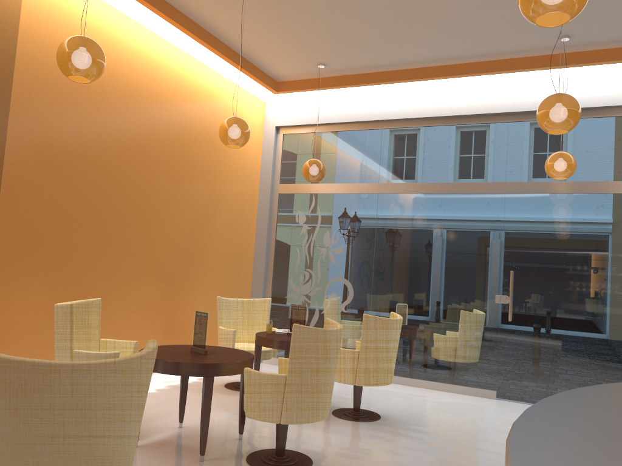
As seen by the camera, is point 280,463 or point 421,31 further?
point 421,31

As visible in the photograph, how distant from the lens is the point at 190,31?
5.82 m

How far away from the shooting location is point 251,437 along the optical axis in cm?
436

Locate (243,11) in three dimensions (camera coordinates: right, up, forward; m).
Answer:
(-0.69, 2.29, 5.56)

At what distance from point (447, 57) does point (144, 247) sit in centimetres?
412

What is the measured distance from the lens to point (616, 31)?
5.43m

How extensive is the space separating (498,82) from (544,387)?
3712 millimetres

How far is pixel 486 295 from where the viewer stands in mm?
6618

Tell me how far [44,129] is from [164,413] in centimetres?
275

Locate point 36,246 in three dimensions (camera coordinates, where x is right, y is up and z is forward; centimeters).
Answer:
(-240, -12, 471)

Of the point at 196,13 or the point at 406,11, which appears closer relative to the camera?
the point at 406,11

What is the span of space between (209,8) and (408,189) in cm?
332

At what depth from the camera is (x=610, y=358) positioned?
6.00 m

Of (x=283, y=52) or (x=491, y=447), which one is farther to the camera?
(x=283, y=52)

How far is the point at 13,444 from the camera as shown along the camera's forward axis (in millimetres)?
1845

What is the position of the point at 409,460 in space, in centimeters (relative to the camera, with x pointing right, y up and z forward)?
(75, -172, 407)

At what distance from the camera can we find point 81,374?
192 centimetres

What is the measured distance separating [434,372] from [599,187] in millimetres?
2954

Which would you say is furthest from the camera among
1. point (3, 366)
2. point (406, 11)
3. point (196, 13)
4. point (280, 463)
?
point (196, 13)

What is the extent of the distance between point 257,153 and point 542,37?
4.07 metres

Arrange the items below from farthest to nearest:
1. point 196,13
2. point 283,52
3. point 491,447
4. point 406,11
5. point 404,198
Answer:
point 404,198 > point 283,52 > point 196,13 > point 406,11 > point 491,447

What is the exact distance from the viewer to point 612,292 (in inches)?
238

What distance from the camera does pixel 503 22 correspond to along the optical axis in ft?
17.8
